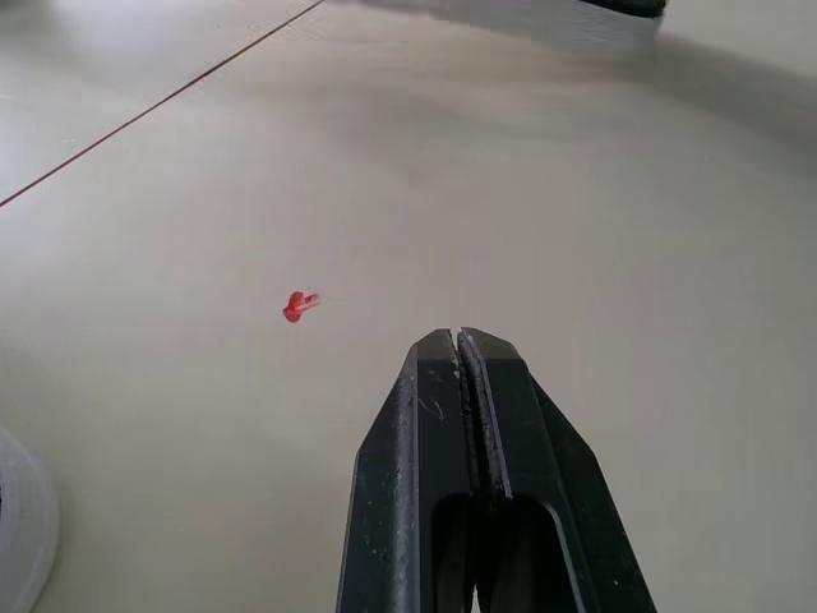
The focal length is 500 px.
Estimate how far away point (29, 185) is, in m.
0.22
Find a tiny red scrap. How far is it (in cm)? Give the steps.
Location: (296, 305)
Endpoints: (285, 316), (310, 293)
Span in the image = sqrt((310 - 285)**2 + (316 - 293)**2) = 34 px
Actual span ~ 1.3 cm
Depth = focal length * actual span / span in the image = 500 * 1.3 / 34 = 19.1 cm
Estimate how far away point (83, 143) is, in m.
0.23
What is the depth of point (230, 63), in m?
0.28
